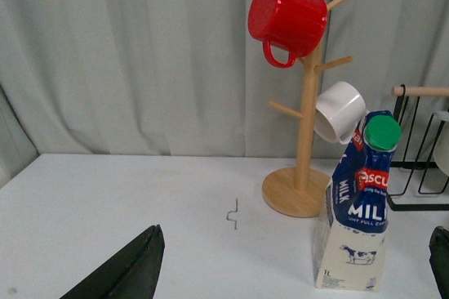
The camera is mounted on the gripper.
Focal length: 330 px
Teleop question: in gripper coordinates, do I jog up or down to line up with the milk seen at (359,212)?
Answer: Down.
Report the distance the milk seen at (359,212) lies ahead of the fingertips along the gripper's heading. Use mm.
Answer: 160 mm.
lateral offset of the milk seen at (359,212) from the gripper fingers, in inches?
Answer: 3 in right.
